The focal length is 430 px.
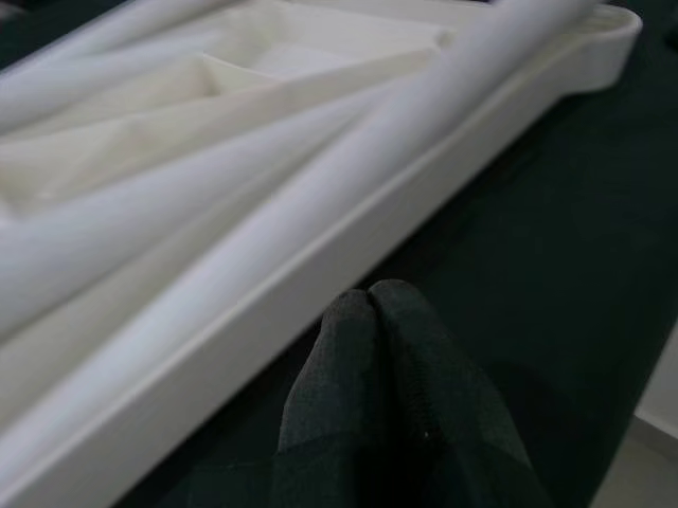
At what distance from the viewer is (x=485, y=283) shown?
181 mm

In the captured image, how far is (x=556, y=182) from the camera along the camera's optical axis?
21.6cm

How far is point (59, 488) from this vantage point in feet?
0.37

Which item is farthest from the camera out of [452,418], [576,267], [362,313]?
[576,267]

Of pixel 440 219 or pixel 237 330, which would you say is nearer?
pixel 237 330

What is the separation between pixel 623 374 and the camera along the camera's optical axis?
150 millimetres

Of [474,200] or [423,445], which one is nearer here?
[423,445]

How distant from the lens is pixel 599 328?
163 mm

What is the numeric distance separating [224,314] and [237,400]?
41 millimetres

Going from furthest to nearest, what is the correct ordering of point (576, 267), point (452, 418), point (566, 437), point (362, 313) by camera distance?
point (576, 267) > point (566, 437) > point (362, 313) > point (452, 418)

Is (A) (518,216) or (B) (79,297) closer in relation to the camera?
(B) (79,297)

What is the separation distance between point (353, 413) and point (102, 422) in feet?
0.29

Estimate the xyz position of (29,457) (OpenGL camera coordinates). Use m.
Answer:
(-0.079, -0.052, -0.110)

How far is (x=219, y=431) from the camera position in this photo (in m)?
0.15

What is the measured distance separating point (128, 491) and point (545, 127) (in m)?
0.26

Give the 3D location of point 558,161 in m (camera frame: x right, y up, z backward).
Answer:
(0.113, 0.048, -0.227)

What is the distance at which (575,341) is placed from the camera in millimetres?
160

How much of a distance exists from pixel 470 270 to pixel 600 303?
5.0 cm

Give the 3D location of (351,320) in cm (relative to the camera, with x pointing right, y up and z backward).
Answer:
(0.2, -1.2, -8.0)

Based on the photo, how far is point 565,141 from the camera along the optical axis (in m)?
0.24

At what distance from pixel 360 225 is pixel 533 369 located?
81 millimetres

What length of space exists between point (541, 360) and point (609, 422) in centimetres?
2.7

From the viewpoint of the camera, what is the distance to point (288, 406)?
68mm
